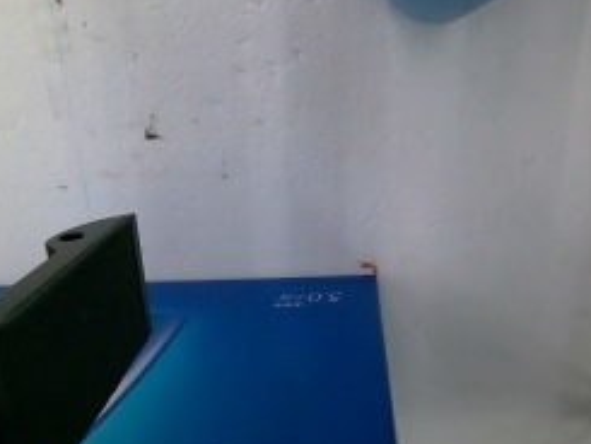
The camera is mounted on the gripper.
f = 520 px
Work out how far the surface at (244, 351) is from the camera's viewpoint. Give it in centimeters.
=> Around 21.8 centimeters
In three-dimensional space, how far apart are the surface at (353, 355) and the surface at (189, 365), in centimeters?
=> Around 6.5 centimeters
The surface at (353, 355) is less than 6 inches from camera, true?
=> Nope
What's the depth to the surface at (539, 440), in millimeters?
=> Around 303 millimeters
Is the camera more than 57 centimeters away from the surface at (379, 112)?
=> Nope
